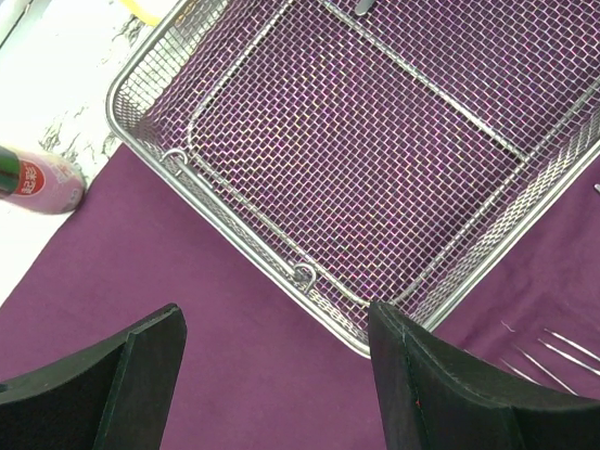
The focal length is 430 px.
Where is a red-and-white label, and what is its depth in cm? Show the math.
Pixel: (33, 180)
Opposite edges: (28, 194), (34, 163)
Span in the image = sqrt((34 - 28)**2 + (194 - 163)**2) = 32 px
Real span ~ 2.2 cm
Distance = focal length * real span / span in the image = 430 * 2.2 / 32 = 29.6 cm
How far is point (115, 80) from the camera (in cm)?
27.4
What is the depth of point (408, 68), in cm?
30.6
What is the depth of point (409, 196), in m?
0.302
